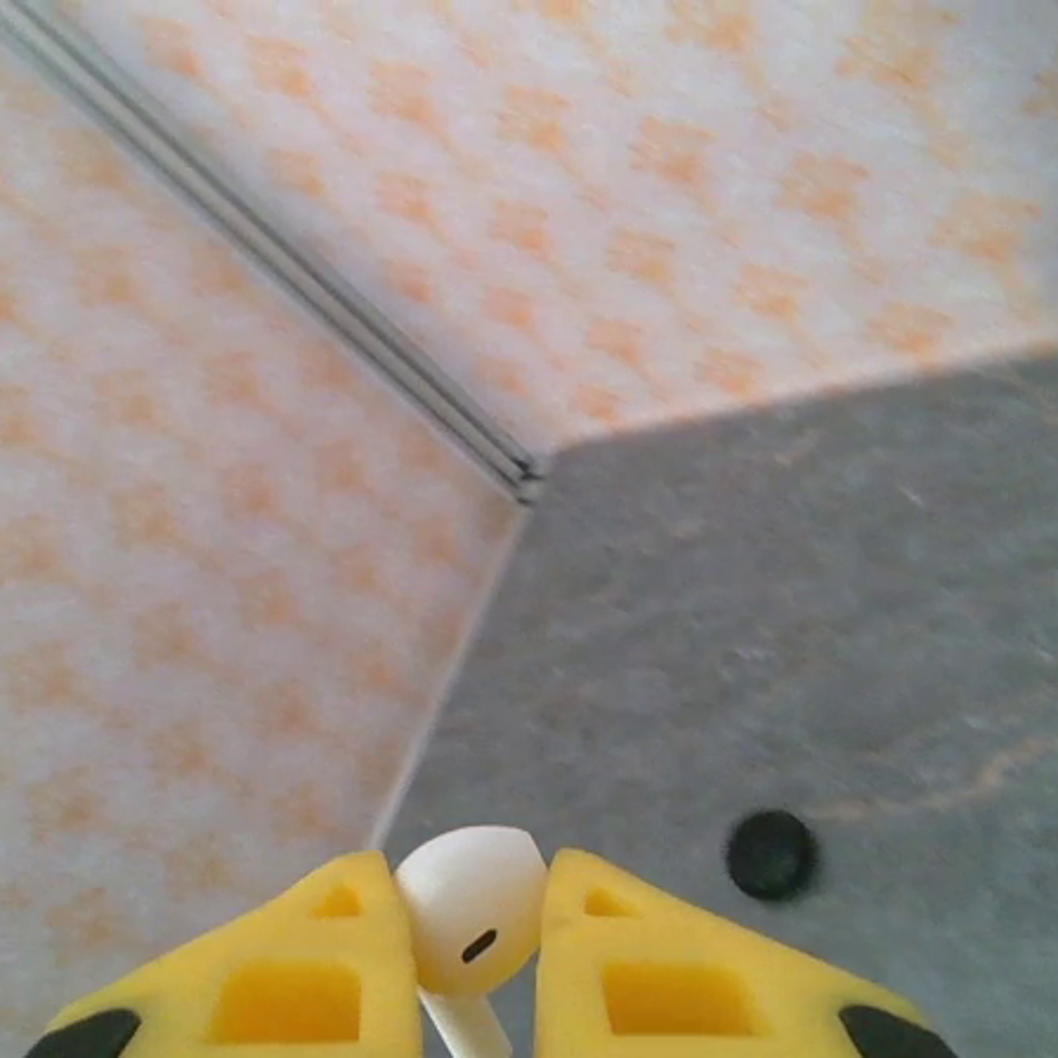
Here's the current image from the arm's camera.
[request] Which is further into the scene, the small round black disc near (771, 848) or the small white plastic earbud near (471, 884)?
[reply] The small round black disc
[request] width of the small round black disc near (771, 848)?
[reply] 1.9 in
